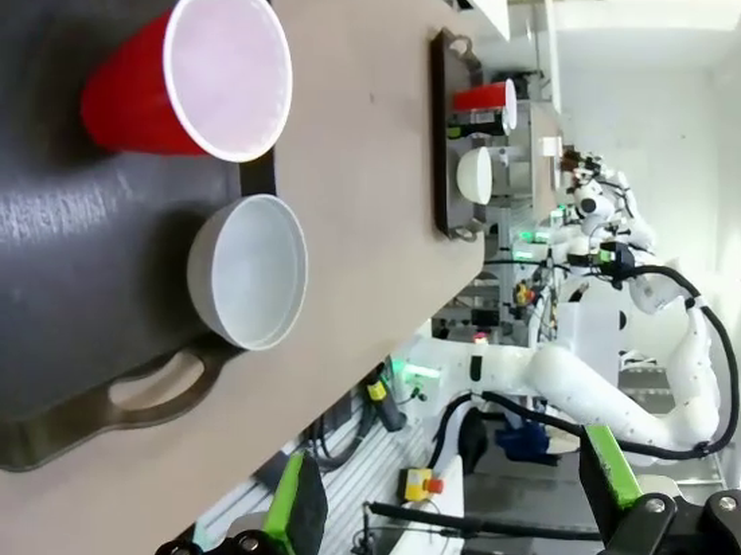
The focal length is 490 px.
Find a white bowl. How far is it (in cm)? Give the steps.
Location: (249, 254)
Endpoints: (247, 198), (247, 348)
Size in pixels = 348 − 198 = 150 px
True size ≈ 11.6 cm
Depth = focal length × true size / size in pixels = 490 × 11.6 / 150 = 37.9 cm
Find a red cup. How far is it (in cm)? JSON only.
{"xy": [198, 85], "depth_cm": 26.4}
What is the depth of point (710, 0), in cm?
333.1
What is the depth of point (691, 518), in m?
0.086
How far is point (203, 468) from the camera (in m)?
0.363
